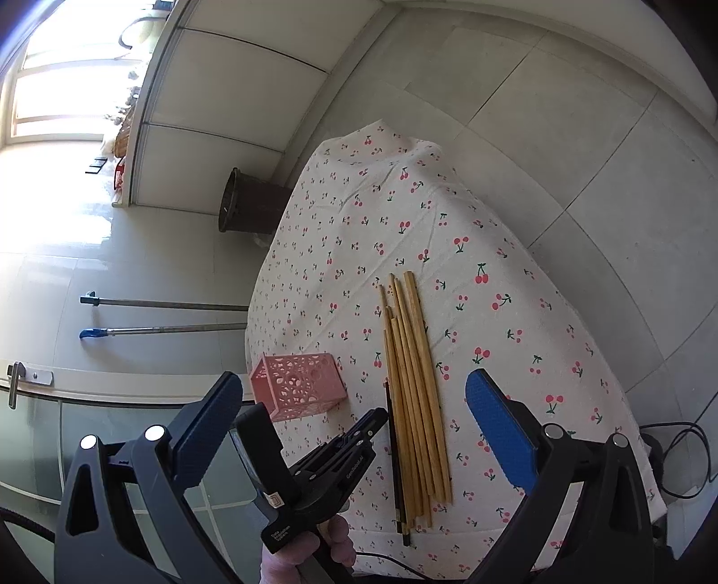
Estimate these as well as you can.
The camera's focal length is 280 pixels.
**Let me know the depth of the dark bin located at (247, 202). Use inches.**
Approx. 35.8 in

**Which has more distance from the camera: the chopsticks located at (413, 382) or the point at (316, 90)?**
The point at (316, 90)

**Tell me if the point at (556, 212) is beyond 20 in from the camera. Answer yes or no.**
No

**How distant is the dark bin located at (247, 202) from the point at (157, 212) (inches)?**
Approx. 19.9 in

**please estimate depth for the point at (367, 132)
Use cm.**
Approx. 38.5 cm

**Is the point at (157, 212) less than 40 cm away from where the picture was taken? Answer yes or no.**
No

